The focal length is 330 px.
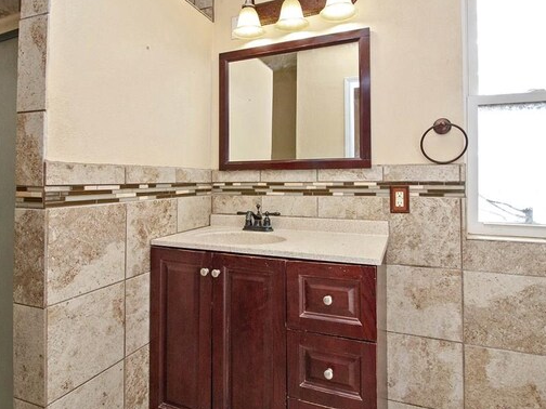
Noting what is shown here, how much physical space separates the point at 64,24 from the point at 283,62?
3.38ft

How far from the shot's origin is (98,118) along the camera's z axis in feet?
4.06

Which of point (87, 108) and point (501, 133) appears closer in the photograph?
point (87, 108)

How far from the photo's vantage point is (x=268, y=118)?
183 centimetres

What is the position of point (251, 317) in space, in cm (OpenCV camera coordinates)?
(-8, 43, 127)

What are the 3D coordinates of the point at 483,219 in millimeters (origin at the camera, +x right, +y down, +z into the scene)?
(968, 67, 1522)

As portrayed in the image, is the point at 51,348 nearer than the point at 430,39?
Yes

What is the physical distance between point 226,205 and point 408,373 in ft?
4.06

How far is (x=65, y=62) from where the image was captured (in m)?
1.12

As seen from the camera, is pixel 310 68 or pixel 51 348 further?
pixel 310 68

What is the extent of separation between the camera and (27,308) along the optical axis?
108cm

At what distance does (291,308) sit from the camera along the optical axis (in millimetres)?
1191

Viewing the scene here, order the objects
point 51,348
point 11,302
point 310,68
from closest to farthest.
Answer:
point 51,348 < point 11,302 < point 310,68

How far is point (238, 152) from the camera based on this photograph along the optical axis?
6.24 feet

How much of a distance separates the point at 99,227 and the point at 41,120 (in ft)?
1.34

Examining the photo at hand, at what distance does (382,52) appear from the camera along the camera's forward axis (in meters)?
1.58

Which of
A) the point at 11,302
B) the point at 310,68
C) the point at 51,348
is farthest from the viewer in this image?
the point at 310,68

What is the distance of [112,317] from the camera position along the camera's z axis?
130 centimetres

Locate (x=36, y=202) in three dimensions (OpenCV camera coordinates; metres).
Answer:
(-0.77, -0.01, 1.07)

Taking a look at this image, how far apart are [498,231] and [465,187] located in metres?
0.26

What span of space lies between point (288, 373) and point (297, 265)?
0.39m

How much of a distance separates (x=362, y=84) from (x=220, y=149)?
33.2 inches

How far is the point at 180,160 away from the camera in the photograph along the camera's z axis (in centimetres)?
170
